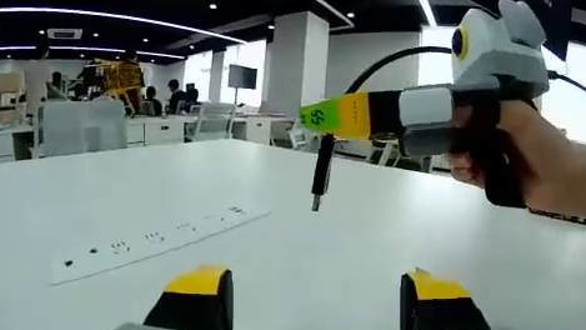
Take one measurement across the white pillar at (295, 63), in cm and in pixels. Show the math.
Physical size: about 97.2 cm
Opposite edges: (269, 61), (325, 66)
Size in pixels = sqrt((325 - 269)^2 + (66 - 61)^2) = 56 px
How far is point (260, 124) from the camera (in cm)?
300.5
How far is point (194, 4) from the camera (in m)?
3.979
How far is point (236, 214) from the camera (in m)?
0.333
